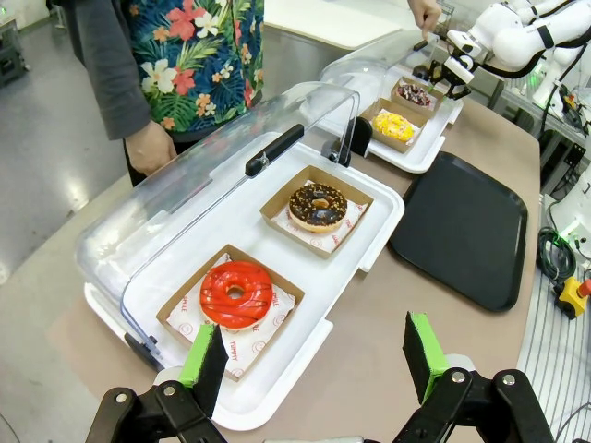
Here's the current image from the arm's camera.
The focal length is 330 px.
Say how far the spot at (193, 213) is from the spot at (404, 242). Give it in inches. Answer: 13.7 in.
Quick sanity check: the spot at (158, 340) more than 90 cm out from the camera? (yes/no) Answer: No.
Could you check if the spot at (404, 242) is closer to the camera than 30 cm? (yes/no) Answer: No.
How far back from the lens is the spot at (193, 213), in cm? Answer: 33.1 cm.
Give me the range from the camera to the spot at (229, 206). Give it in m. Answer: 0.534 m.
